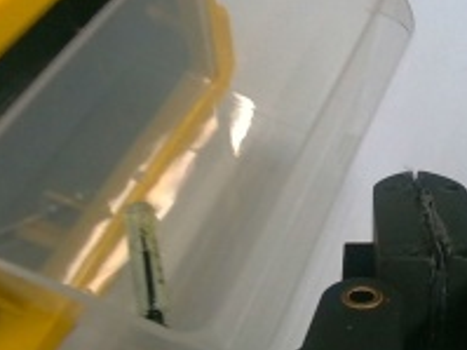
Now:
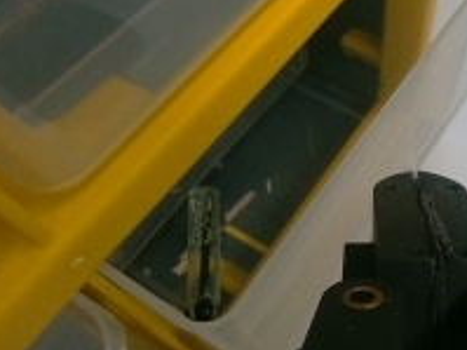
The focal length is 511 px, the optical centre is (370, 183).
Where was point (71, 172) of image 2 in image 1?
out of view
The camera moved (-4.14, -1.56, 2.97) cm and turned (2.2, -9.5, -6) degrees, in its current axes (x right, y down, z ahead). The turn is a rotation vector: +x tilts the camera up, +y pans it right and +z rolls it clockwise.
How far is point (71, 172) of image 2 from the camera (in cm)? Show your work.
Match in image 1: out of view, so can't triangulate
Depth by eye ~ 7.9 cm
